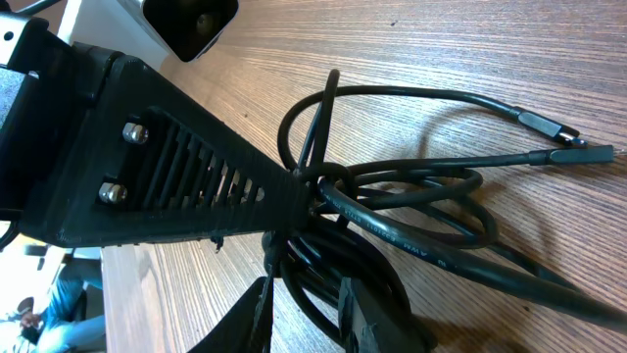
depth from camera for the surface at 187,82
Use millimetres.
587 millimetres
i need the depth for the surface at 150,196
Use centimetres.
10.1 centimetres
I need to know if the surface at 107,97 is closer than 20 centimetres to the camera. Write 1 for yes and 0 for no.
1
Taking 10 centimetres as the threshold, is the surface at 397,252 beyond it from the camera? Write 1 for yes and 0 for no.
1
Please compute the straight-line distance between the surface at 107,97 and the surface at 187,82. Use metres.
0.538 metres
